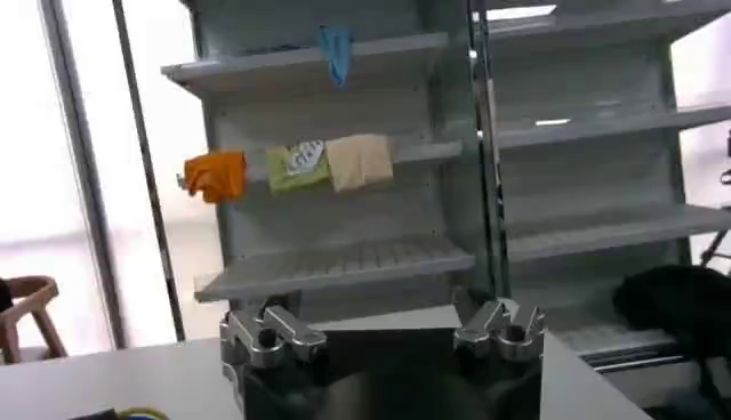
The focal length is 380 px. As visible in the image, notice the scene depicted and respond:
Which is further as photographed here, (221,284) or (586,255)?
(586,255)

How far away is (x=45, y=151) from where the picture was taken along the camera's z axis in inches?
69.45

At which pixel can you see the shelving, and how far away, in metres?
(344, 268), 1.252 metres

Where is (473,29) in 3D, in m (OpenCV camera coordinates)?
(0.283, -0.513, 1.027)

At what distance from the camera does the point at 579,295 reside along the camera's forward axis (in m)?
1.570

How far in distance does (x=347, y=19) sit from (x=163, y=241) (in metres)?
1.085

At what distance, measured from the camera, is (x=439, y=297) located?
61.87 inches

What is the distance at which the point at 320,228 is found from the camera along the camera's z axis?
1.562 meters

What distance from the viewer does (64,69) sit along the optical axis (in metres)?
1.714

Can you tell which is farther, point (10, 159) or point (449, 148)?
point (10, 159)

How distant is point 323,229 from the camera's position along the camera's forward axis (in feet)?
5.129

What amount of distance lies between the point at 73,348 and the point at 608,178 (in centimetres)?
262.8

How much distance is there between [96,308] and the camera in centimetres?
185.6

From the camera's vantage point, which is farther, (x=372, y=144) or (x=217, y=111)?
(x=217, y=111)

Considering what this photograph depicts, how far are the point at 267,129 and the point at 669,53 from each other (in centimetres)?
168.8

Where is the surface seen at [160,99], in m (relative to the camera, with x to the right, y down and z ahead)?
(-0.948, -0.530, 1.697)

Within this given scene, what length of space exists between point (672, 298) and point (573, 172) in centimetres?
58.2

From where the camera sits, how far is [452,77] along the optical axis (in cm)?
122.0
